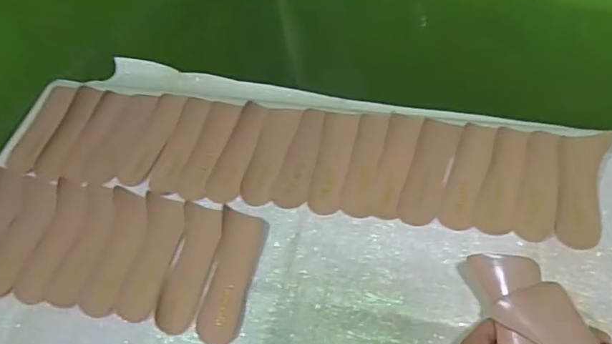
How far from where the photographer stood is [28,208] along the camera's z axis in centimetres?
68.3

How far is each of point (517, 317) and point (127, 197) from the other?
1.467 feet

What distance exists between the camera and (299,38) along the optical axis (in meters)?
1.410

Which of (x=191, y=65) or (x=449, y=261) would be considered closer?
(x=449, y=261)

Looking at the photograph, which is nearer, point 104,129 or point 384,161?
point 384,161

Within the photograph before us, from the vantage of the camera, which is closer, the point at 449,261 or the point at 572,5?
the point at 449,261

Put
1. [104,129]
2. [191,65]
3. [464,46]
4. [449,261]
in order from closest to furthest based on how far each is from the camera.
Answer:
[449,261]
[104,129]
[464,46]
[191,65]

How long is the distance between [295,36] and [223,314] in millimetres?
964

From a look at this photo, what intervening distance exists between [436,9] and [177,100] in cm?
65.3

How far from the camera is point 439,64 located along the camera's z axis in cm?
121.4

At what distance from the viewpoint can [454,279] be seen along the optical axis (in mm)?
575

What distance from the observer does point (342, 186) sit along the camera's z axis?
26.02 inches

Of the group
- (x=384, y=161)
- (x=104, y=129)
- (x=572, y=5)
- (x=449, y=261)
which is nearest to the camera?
(x=449, y=261)

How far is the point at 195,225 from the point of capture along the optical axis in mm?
644

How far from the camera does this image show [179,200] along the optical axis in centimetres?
67.0

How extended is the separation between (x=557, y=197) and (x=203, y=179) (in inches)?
16.32

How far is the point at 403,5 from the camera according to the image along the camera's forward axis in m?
1.202

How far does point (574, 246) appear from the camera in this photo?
583 mm

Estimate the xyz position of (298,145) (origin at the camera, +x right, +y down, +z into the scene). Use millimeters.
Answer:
(-8, -33, 696)

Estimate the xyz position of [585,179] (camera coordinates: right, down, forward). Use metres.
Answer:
(0.318, 0.008, 0.623)

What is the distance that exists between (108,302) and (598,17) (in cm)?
91.7

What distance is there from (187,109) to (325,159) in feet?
0.659

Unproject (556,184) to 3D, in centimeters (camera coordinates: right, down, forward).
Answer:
(28.6, 1.5, 62.7)
